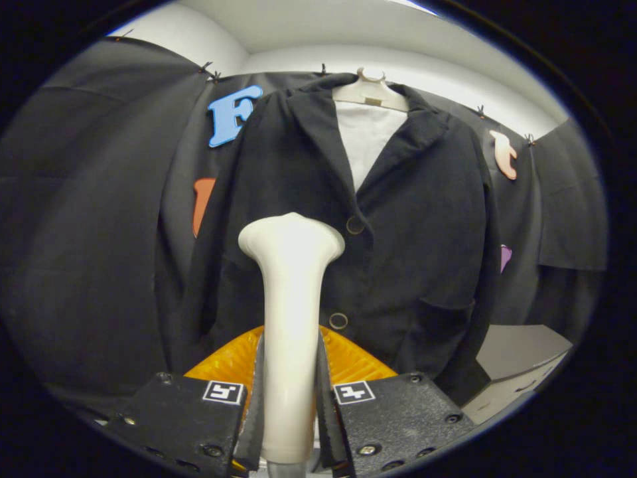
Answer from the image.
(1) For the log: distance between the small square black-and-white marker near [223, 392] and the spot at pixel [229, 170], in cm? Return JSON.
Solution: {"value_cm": 29.8}
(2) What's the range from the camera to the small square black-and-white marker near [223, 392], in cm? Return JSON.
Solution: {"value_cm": 5.3}
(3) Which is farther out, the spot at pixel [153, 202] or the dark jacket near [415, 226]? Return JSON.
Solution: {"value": "spot at pixel [153, 202]"}
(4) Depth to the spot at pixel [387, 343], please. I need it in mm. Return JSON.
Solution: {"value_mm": 211}
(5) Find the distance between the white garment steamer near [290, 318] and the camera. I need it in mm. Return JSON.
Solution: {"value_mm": 116}
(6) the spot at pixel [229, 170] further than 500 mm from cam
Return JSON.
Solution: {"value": false}
